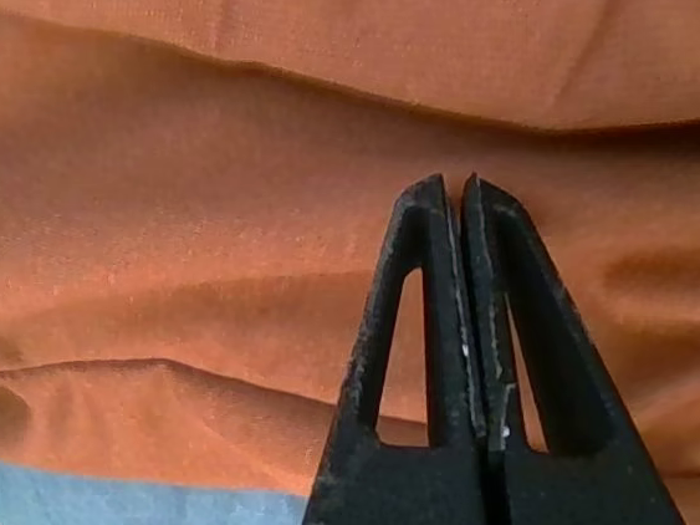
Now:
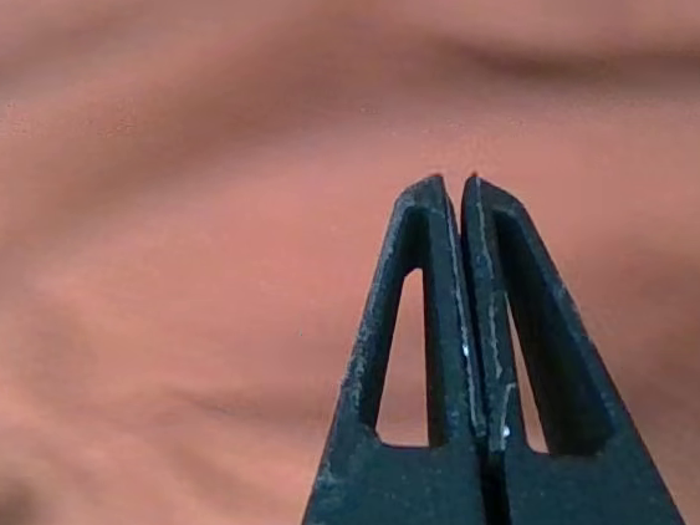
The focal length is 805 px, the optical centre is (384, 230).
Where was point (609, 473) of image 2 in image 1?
on the gripper
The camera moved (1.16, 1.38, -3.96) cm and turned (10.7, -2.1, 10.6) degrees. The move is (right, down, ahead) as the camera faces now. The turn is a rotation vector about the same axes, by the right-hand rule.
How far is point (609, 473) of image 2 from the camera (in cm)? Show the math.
Same point in image 1: it moves with the camera, so can't triangulate
Depth ≈ 7.9 cm
